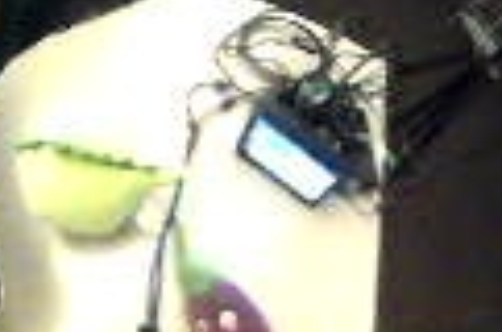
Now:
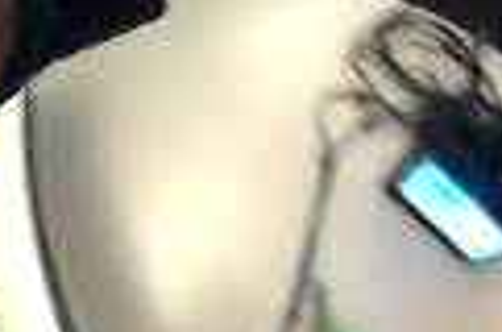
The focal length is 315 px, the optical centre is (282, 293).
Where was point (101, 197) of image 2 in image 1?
[16, 173]
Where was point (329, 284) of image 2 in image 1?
[188, 223]
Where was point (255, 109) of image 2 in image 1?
[135, 102]
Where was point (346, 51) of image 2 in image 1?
[212, 53]
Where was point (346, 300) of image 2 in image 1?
[206, 239]
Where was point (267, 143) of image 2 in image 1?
[143, 126]
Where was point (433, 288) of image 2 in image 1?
[281, 227]
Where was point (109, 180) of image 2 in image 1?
[23, 160]
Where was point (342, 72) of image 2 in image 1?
[206, 70]
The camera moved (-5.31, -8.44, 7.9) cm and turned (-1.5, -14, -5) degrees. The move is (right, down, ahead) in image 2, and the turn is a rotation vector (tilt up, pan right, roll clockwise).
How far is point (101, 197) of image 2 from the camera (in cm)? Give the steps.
Match in image 1: (16, 173)
Lens distortion: too large to triangulate
Depth ≈ 27.5 cm
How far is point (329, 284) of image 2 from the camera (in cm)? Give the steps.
Match in image 1: (188, 223)
Lens distortion: small
Corrected for the turn = (188, 223) rotated by (1.5, 14, 5) degrees = (274, 213)
Shift in y = 213 - 284 = -71 px
Pixels from centre = 213 - 293 = -80 px
Depth = (focal length · move down - pixels from centre · move ahead) / shift = (315 · (-8.44) - (-80) · 7.9) / (-71) = (-2658.6 - (-632)) / (-71) = -2026.6 / (-71) = 28.5 cm
